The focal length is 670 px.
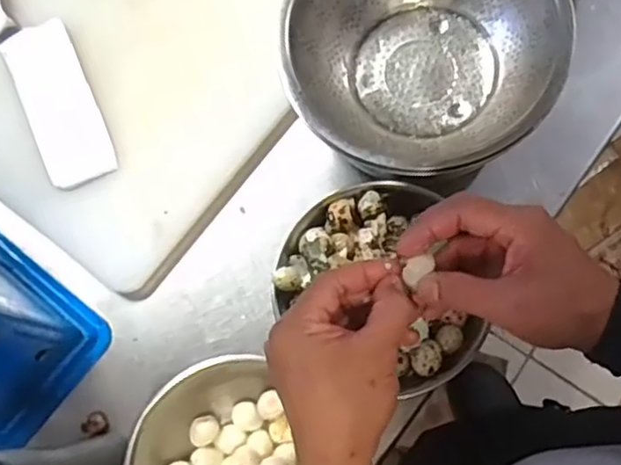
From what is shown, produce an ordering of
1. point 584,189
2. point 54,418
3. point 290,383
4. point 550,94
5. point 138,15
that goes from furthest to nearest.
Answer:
point 584,189 → point 138,15 → point 54,418 → point 550,94 → point 290,383

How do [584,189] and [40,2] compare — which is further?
[584,189]

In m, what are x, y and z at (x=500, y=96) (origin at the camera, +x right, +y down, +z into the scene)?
(0.167, -0.120, 0.575)

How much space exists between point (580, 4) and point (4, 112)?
0.574 m

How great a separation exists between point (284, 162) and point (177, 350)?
0.642 feet

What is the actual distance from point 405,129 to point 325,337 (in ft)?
0.831

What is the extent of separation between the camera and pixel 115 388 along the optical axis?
0.607 meters

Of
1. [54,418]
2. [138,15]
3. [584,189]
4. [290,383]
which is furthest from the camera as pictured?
[584,189]

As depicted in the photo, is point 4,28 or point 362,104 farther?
point 4,28

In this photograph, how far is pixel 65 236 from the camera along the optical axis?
63.4 centimetres

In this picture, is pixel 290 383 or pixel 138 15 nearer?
pixel 290 383

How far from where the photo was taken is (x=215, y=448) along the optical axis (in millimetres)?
562

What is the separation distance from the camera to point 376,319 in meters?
0.414

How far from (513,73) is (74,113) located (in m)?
0.408

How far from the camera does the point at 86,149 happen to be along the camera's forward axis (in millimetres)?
647

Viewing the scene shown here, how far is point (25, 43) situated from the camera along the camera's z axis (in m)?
0.675

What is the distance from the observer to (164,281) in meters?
0.625

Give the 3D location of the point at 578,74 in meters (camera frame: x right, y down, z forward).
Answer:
(0.265, -0.157, 0.641)

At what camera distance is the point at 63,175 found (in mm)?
644

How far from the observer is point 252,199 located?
24.92 inches

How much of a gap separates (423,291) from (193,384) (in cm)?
24.2

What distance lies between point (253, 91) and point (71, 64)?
0.184 metres

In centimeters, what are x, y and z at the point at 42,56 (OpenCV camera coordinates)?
(-25.5, -16.9, 67.1)
